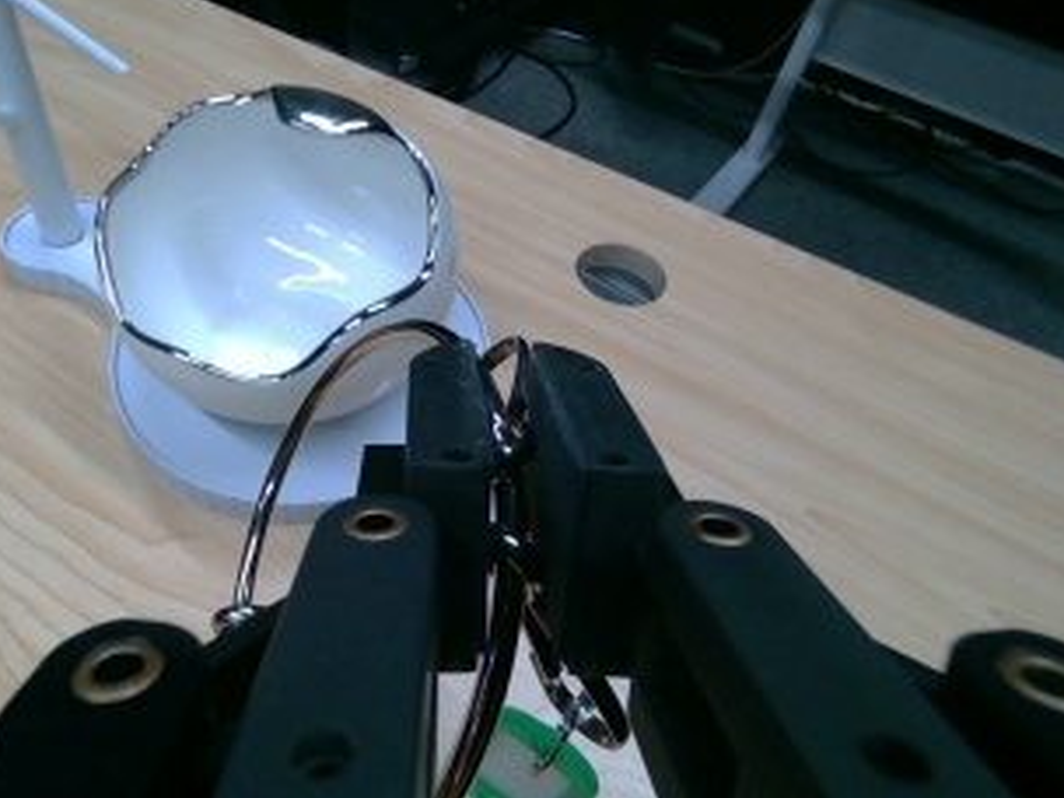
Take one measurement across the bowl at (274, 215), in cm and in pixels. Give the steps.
Actual size: about 12.7 cm
Edge pixels: (123, 337), (417, 147)
Size in pixels = sqrt((417 - 123)^2 + (337 - 147)^2) = 350 px
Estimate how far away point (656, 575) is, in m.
0.07
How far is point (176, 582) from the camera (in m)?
0.28
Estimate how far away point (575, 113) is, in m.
1.71
